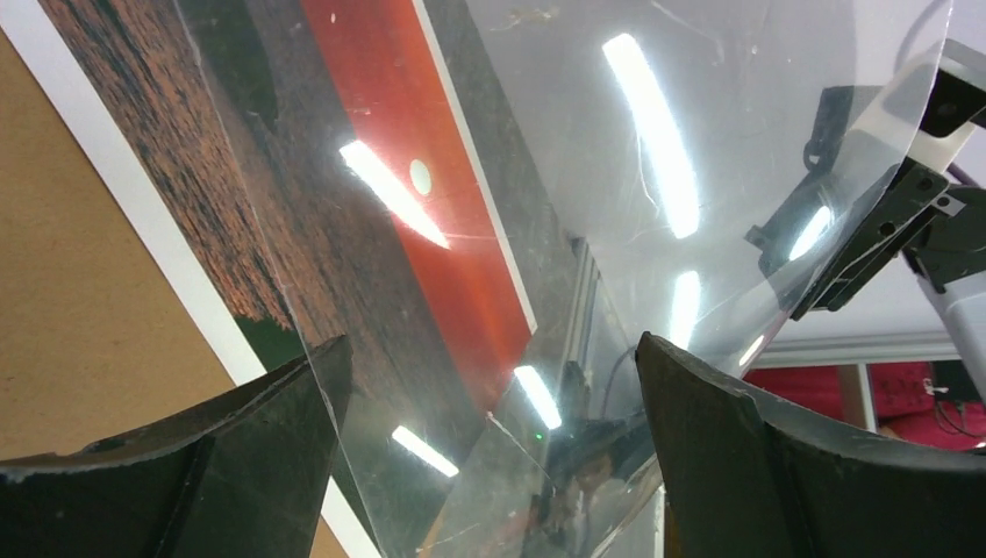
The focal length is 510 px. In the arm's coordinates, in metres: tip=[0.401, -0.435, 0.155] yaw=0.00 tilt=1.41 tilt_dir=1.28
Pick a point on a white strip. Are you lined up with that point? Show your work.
White strip: at (216, 319)
Going straight down, the gripper lands at: (211, 380)
Gap right in the image ≈ -0.004 m
Gap up in the image ≈ 0.025 m
Image right, in the arm's axes = (cos(yaw), sin(yaw)) = (cos(0.00), sin(0.00)) = (1.000, 0.000)
Image up, in the arm's axes = (-sin(yaw), cos(yaw)) = (0.000, 1.000)
Move = gap right × image right + gap up × image up = -0.004 × (1.000, 0.000) + 0.025 × (0.000, 1.000) = (-0.004, 0.025) m
Goal = tip + move = (0.401, -0.435) + (-0.004, 0.025) = (0.397, -0.410) m
Distance to move = √((-0.004)² + 0.025²) = 0.025 m
Lined up (within 0.02 m)? 0.025 ≥ 0.02, so no
